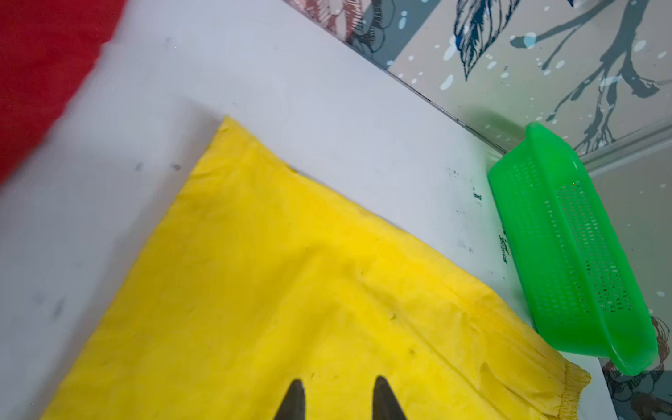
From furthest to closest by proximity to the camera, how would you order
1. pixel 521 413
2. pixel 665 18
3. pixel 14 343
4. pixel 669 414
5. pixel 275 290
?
pixel 665 18
pixel 521 413
pixel 669 414
pixel 275 290
pixel 14 343

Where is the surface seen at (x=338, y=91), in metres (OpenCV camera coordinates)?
(0.004, -0.140, 0.385)

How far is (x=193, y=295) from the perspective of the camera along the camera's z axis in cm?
20.0

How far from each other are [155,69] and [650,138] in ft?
3.004

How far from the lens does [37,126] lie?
176 mm

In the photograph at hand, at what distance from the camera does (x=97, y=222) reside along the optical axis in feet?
0.624

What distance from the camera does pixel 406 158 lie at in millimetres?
422

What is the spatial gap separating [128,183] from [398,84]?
0.405m

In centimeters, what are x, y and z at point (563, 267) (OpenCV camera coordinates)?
(32.8, 7.8, 42.9)

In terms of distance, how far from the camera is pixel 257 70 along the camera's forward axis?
31.5 cm

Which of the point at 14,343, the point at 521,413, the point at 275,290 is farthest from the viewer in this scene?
the point at 521,413

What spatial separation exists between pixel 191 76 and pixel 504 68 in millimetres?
516

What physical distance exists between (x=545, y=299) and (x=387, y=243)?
0.311 metres

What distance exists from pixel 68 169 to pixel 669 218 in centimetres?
93.6

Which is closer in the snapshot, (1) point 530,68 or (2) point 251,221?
(2) point 251,221

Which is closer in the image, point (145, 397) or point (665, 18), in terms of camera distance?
point (145, 397)

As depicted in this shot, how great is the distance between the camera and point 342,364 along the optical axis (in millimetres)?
245

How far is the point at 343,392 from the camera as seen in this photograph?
9.33 inches

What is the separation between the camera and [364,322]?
272 mm

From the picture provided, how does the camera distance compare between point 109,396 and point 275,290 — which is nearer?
point 109,396

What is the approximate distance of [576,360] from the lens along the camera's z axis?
51.9 cm

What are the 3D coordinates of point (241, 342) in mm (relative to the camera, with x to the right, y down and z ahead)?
(-66, 87, 209)

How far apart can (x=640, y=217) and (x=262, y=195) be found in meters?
0.810
